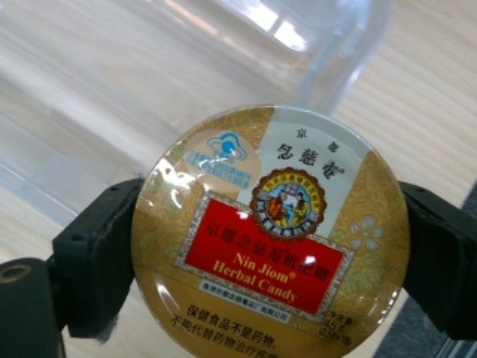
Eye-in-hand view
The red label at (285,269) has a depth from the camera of three inches.
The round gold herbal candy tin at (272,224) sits three inches from the camera.
